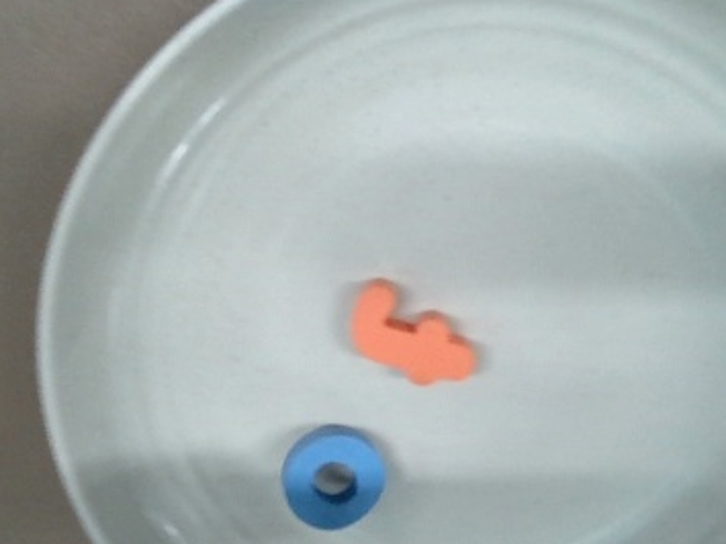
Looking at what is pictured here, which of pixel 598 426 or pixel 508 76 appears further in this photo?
pixel 598 426

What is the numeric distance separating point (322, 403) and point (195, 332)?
35 mm

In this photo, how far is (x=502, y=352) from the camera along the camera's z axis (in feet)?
0.620

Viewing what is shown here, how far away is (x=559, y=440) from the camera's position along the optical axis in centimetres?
19.4

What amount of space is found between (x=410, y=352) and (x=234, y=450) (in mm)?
53

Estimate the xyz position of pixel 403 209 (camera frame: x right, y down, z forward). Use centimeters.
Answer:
(0.9, -1.4, 18.1)

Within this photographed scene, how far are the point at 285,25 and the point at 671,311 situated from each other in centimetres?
10.8

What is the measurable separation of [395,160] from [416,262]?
0.079 ft

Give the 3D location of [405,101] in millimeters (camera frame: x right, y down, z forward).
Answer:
(9, -37, 173)

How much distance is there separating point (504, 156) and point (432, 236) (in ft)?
0.079

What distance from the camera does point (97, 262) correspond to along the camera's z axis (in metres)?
0.172

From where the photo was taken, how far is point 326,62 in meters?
0.168

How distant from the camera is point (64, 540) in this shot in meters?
0.218

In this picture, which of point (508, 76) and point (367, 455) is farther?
point (367, 455)

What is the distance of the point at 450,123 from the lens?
175 mm

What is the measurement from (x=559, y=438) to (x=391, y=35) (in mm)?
104

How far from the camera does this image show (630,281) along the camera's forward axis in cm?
18.2

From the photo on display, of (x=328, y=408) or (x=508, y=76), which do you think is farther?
(x=328, y=408)

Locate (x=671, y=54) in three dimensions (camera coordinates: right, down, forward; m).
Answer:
(0.064, -0.045, 0.162)

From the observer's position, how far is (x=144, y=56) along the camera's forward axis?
18.0cm

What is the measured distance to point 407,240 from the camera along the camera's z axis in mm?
183
